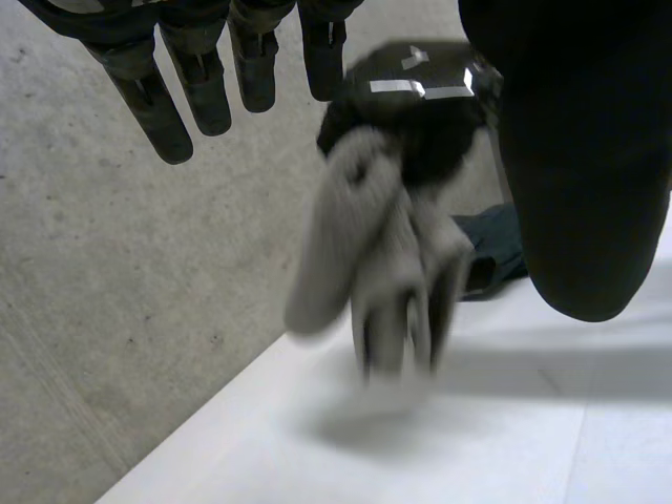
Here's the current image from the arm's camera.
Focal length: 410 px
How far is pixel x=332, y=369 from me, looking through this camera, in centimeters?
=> Approximately 56.7 cm.
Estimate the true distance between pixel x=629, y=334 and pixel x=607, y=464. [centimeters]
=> They're about 14.8 cm apart.
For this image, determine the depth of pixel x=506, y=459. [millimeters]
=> Roughly 314 mm.
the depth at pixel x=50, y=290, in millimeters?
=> Roughly 544 mm from the viewpoint.
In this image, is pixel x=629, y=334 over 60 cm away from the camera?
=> No.
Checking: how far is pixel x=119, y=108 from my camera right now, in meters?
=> I'd say 0.643 m.
